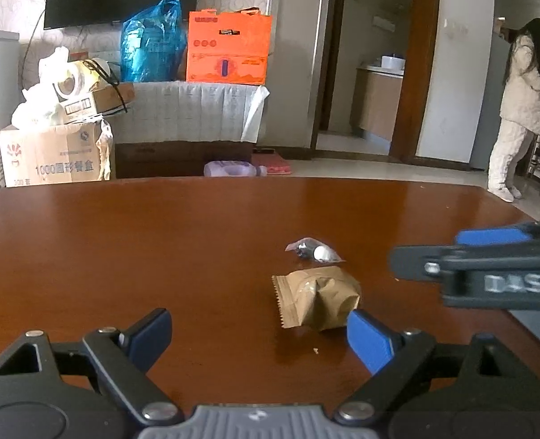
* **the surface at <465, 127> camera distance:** 9.1ft
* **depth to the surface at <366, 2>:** 10.2ft
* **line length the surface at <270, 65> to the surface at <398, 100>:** 5.1ft
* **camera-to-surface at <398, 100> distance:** 9.6ft
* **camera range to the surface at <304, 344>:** 0.7ft
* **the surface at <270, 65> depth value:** 6.5ft
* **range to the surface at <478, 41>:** 7.8ft
